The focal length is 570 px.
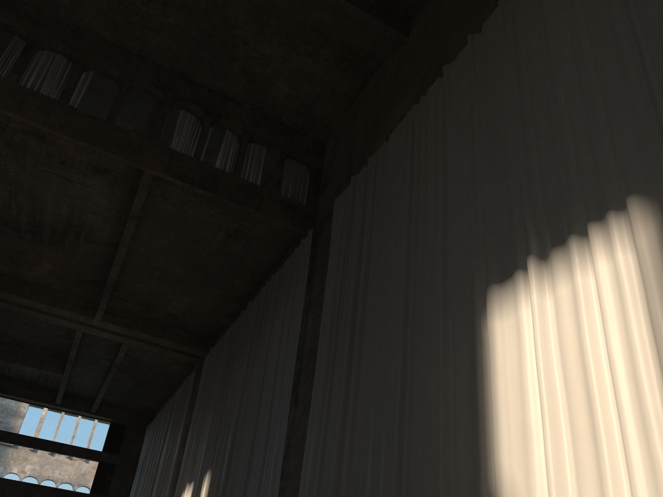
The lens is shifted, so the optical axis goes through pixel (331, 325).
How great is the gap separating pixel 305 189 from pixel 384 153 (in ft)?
13.0

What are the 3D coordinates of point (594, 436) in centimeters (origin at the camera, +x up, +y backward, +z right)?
(-80, -411, 190)

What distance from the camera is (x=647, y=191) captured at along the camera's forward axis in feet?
14.4

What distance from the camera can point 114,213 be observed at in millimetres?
13143

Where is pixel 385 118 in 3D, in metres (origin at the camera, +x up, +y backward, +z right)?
(3.82, -10.48, 1.00)

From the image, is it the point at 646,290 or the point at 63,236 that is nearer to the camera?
the point at 646,290

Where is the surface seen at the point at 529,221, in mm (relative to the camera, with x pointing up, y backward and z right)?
(992, -5436, 1890)

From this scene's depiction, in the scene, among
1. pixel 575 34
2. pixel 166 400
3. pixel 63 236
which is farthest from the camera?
pixel 166 400

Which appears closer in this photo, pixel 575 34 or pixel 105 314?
pixel 575 34

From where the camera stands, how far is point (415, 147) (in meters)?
8.40

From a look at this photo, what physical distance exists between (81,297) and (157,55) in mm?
7740

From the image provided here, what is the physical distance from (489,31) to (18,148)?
9403 mm

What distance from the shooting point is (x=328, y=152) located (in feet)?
43.2

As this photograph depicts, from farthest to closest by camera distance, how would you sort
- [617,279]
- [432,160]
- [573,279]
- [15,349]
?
[15,349]
[432,160]
[573,279]
[617,279]

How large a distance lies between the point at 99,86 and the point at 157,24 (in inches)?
192

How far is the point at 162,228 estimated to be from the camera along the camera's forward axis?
13.5m

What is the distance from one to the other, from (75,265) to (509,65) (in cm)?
1246

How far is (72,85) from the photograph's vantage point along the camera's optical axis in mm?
10873

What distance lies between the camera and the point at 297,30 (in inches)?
439

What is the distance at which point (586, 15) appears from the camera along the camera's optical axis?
18.5ft

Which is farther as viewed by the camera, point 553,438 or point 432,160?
point 432,160

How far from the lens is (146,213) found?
13056 mm

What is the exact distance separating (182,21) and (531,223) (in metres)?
9.06
